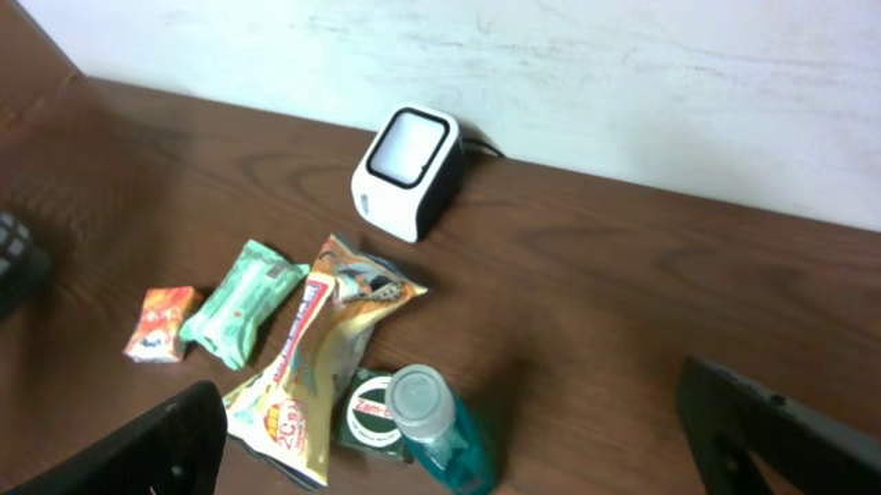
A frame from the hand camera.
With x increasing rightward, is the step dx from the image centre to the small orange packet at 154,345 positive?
no
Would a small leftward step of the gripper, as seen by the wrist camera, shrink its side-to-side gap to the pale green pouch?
yes
